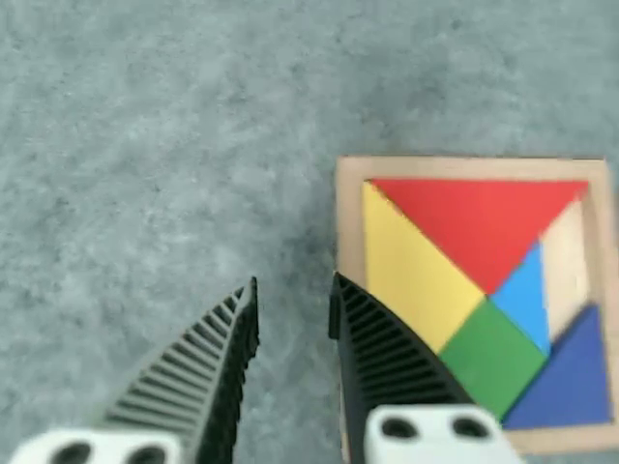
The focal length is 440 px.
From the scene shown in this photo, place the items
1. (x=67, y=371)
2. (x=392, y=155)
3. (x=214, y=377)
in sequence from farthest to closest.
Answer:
(x=392, y=155) > (x=67, y=371) > (x=214, y=377)

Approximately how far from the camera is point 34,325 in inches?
6.54

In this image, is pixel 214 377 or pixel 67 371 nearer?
pixel 214 377

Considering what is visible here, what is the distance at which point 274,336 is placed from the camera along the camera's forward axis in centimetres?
17.3

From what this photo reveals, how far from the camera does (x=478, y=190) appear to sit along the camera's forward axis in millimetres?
184

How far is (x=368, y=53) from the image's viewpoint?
201 millimetres

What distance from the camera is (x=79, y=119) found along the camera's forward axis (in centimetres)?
18.2

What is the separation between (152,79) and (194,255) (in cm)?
7.9

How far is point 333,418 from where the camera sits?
17.0 cm

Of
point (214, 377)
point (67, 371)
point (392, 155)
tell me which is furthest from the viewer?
point (392, 155)

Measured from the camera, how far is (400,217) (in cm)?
17.9

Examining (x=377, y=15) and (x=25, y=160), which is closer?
(x=25, y=160)

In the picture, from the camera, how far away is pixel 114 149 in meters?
0.181

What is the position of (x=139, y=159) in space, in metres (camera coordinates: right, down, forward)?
(-0.070, -0.031, 0.181)

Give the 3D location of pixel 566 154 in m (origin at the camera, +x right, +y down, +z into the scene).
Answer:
(0.118, -0.036, 0.201)

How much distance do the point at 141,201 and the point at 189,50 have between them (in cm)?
7.1

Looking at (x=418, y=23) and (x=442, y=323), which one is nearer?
(x=442, y=323)

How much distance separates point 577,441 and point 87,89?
24.3cm

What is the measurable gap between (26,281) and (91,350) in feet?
0.119

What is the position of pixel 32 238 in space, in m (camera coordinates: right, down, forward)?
(-0.107, 0.002, 0.171)

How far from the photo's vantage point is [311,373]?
0.564 feet

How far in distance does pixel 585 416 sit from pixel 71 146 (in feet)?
0.761

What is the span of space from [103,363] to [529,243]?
6.93 inches
